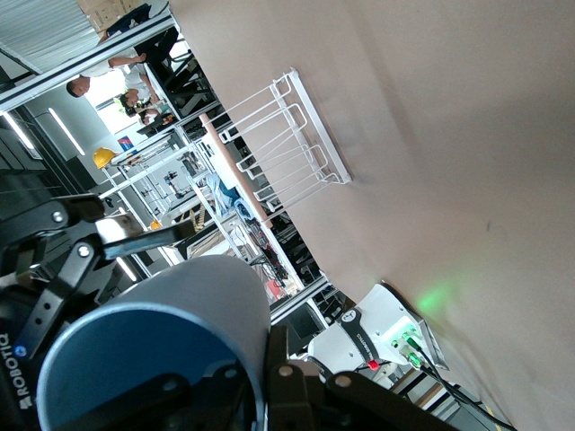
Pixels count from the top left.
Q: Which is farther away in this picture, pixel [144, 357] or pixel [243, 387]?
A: pixel [144, 357]
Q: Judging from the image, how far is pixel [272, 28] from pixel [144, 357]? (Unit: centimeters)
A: 59.1
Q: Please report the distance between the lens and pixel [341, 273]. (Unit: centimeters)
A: 126.7
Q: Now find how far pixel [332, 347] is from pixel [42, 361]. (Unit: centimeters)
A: 70.5
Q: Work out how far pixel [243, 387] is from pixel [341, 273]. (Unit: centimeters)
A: 118.6
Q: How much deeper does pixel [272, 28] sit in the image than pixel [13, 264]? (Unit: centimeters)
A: 38.0
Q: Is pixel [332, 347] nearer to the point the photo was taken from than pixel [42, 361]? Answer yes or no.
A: No.
